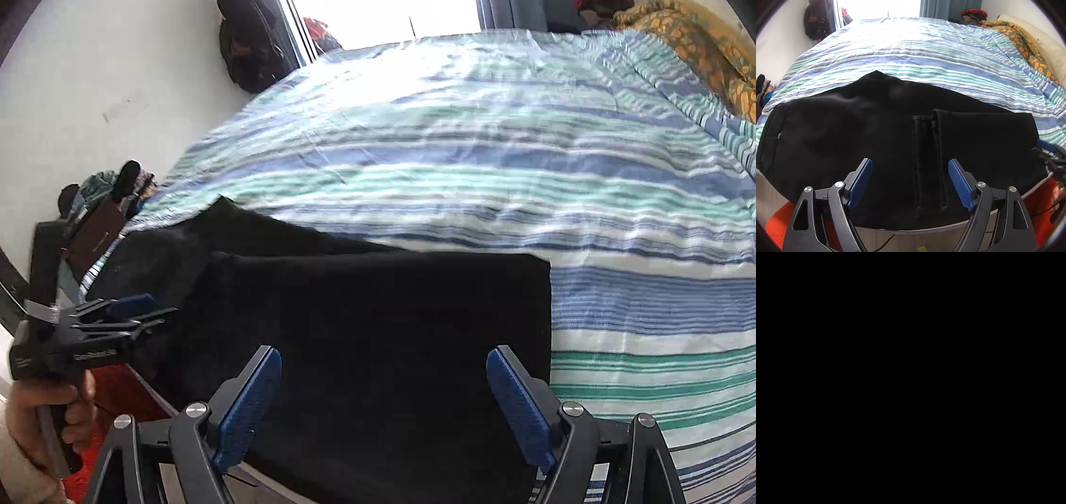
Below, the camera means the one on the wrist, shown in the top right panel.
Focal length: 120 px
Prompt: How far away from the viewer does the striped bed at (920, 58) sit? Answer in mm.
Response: It's 310 mm away.

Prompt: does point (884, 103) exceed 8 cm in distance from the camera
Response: Yep

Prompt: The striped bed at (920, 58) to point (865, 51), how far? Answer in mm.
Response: That's roughly 192 mm.

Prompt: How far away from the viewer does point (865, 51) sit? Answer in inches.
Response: Point (865, 51) sits about 12.9 in away.

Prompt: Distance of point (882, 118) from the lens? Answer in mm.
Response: 172 mm, roughly.

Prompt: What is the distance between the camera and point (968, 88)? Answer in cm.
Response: Roughly 25.6 cm from the viewpoint.

